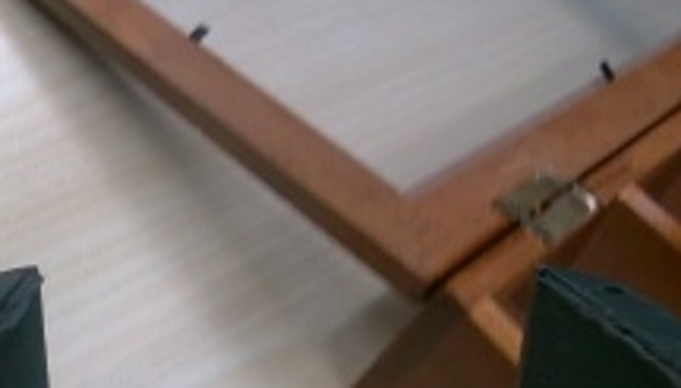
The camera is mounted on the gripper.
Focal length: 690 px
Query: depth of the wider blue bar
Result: Not in this picture.
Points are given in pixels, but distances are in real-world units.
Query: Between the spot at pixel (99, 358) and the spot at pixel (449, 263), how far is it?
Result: 0.084 meters.
